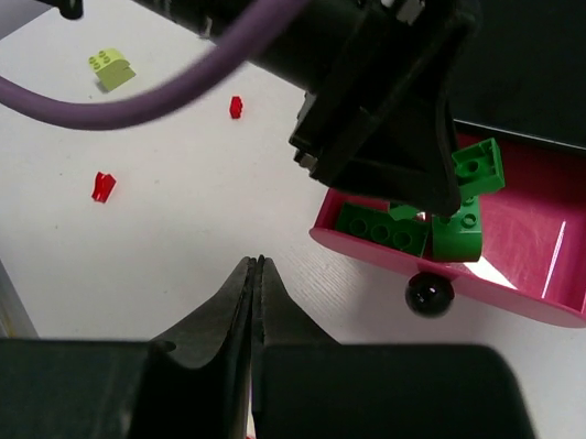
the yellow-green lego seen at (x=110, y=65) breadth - 4.4 cm
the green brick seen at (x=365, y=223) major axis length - 6.2 cm
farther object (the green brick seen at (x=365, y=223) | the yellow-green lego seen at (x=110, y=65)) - the yellow-green lego
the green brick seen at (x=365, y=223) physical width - 2.3 cm
